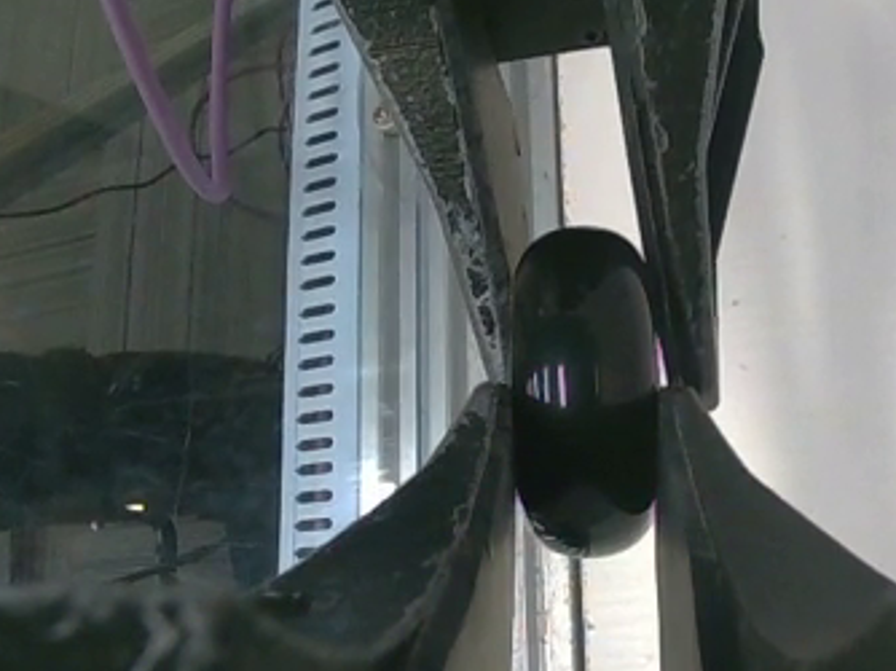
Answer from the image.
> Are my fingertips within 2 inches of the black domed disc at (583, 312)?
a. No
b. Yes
b
